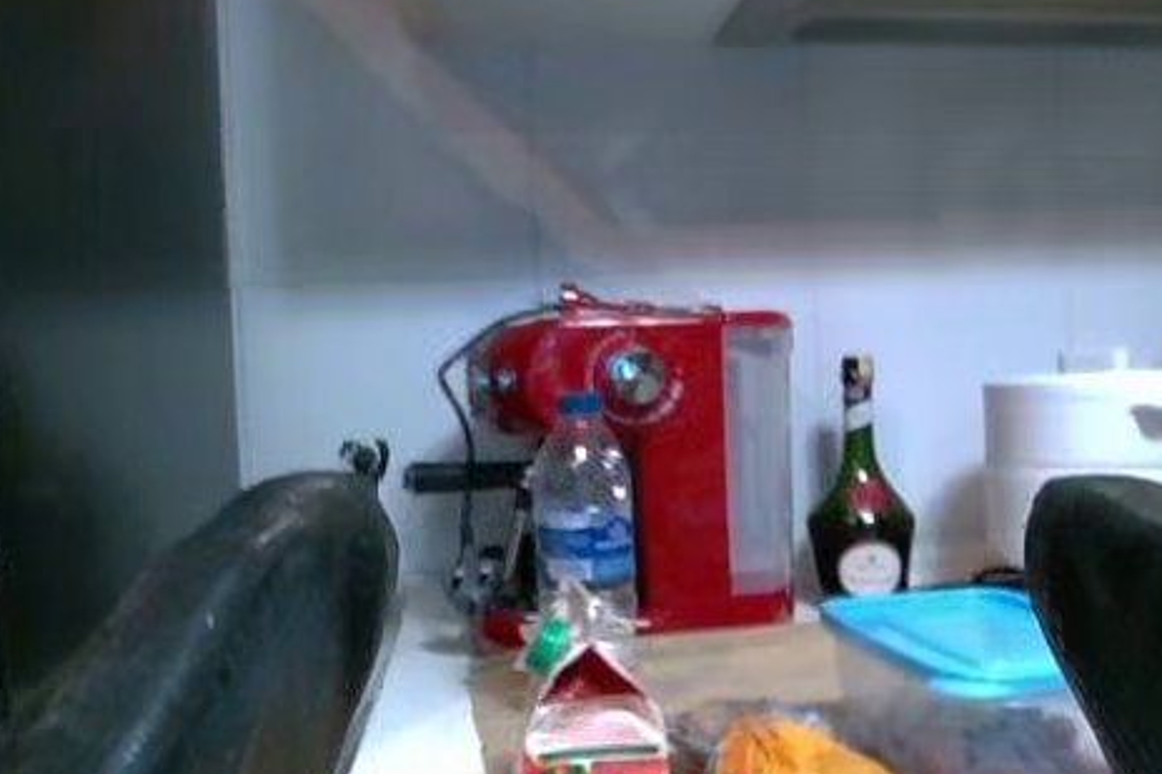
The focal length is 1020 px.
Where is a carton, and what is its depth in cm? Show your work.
Location: (592, 757)
Edges: (522, 750), (664, 740)
Size in the image = √((664 - 522)² + (750 - 740)²) = 142 px
Physical size ≈ 6.6 cm
Distance = focal length × physical size / size in the image = 1020 × 6.6 / 142 = 47.4 cm
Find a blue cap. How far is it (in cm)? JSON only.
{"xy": [577, 402], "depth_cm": 64.1}
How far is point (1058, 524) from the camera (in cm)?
9.6
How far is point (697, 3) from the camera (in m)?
0.894
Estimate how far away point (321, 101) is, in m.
0.929
